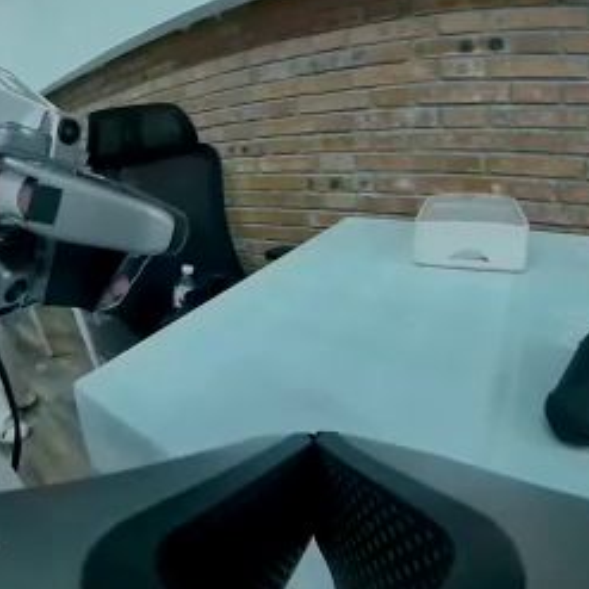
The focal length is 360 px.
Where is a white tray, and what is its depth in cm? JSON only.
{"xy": [475, 232], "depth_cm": 59.7}
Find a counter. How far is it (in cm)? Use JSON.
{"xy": [344, 358], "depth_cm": 41.9}
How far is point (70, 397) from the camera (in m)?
1.419
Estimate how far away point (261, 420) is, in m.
0.334
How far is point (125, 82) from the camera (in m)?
1.398
